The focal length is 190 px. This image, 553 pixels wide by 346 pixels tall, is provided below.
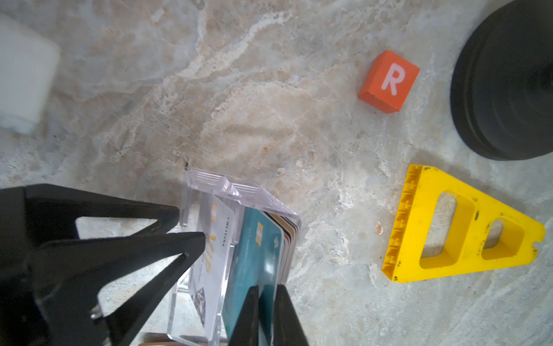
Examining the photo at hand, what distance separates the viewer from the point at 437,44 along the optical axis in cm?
15.3

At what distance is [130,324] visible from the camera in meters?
0.099

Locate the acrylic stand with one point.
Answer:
(209,186)

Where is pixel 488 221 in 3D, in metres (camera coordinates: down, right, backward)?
(0.027, 0.187, -0.163)

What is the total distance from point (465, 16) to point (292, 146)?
6.34 inches

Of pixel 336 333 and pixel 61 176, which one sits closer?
pixel 61 176

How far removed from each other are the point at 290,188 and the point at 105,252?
0.410ft

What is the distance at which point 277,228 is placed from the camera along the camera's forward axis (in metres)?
0.088

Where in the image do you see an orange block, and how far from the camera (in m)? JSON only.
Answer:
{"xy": [389, 80], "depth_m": 0.141}

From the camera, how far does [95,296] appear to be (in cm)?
7.7

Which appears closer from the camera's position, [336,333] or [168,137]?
[168,137]

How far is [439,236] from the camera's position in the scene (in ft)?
0.593

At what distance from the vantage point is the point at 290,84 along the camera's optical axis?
0.153m

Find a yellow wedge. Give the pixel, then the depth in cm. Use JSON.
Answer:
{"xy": [466, 221], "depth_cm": 16.6}

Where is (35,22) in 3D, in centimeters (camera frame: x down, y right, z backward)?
(-11.1, -16.5, -13.9)

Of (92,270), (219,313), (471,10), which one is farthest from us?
(471,10)

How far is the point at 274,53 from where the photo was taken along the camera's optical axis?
0.489 ft

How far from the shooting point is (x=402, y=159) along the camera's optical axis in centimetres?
16.7

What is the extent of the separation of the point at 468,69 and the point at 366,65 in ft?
0.245

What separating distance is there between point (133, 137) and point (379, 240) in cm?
22.8
